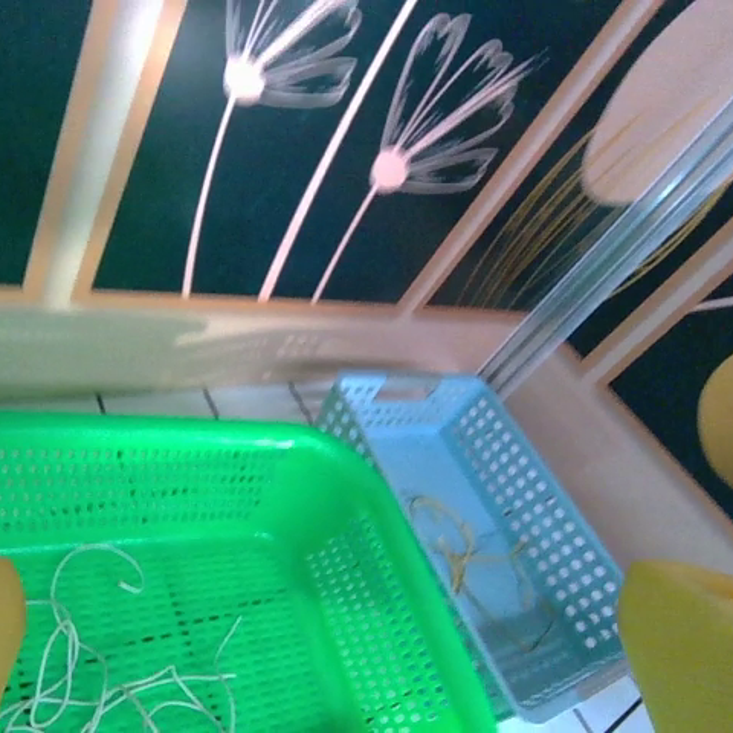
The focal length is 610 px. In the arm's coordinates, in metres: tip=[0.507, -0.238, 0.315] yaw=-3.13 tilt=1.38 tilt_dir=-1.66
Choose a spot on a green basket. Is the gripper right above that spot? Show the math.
Green basket: pixel (260, 523)
Going straight down, the gripper lands: below the image
Error right in the image ≈ 0.101 m
Error up in the image ≈ 0.235 m
Image right, in the arm's axes = (cos(yaw), sin(yaw)) = (cos(-3.13), sin(-3.13)) = (-1.000, -0.012)
Image up, in the arm's axes = (-sin(yaw), cos(yaw)) = (0.012, -1.000)
Move = error right × image right + error up × image up = 0.101 × (-1.000, -0.012) + 0.235 × (0.012, -1.000) = (-0.098, -0.236) m
Goal = tip + move = (0.507, -0.238) + (-0.098, -0.236) = (0.409, -0.474) m
Length of the move = √((-0.098)² + (-0.236)²) = 0.256 m
Lined up (within 0.02 m)? 0.256 ≥ 0.02, so no
